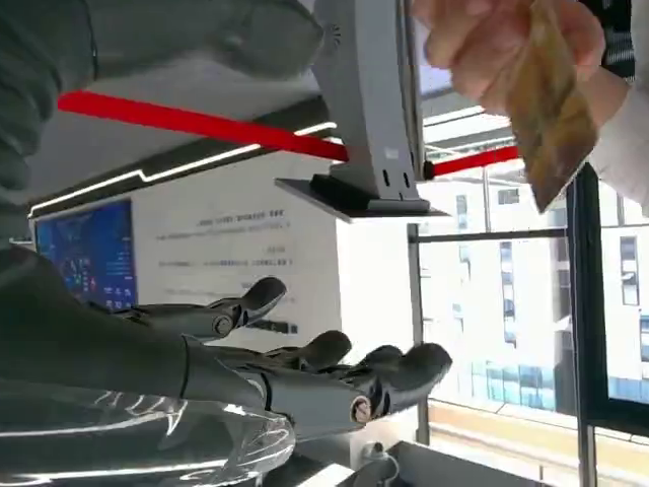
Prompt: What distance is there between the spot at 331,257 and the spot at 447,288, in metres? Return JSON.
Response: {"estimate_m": 1.266}

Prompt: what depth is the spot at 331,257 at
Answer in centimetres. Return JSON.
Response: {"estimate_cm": 324.1}

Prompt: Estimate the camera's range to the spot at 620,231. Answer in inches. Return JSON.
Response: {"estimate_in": 115.0}

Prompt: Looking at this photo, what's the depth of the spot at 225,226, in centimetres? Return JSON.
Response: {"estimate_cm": 397.3}

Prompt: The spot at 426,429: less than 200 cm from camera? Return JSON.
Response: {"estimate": false}

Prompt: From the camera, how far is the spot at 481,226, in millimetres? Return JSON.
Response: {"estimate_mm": 3691}

